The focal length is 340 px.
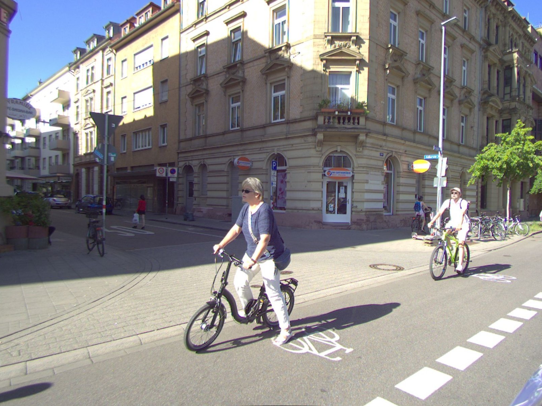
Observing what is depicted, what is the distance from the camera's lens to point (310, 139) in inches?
637

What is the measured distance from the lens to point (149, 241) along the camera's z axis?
11973mm

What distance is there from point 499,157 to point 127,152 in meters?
27.9

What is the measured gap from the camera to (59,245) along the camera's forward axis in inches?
395

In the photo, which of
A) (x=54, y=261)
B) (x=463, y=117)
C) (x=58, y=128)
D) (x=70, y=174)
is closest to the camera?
(x=54, y=261)

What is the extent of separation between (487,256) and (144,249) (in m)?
10.1

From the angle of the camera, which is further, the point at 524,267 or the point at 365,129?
the point at 365,129

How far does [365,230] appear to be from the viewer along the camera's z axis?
1563 centimetres

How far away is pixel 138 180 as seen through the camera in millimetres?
32906

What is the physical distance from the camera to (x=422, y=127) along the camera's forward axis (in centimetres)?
1981

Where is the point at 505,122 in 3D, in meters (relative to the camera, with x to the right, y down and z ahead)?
(19.12, -6.32, 26.74)

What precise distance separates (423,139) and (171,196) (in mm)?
17920

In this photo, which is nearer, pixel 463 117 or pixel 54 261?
pixel 54 261

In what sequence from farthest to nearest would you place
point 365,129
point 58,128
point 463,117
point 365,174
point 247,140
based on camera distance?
point 58,128 > point 463,117 > point 247,140 > point 365,174 > point 365,129

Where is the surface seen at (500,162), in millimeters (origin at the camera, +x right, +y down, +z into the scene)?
(13058, -2212, 18723)

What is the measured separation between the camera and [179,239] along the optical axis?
12.5m

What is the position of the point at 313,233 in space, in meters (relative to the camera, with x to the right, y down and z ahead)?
(1.84, 1.24, 14.31)

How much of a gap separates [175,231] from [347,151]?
28.8 feet

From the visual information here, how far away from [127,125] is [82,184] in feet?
37.7

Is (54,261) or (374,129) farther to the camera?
(374,129)

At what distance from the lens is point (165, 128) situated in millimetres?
25610

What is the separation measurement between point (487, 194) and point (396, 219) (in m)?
13.1

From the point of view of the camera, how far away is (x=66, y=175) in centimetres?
3961
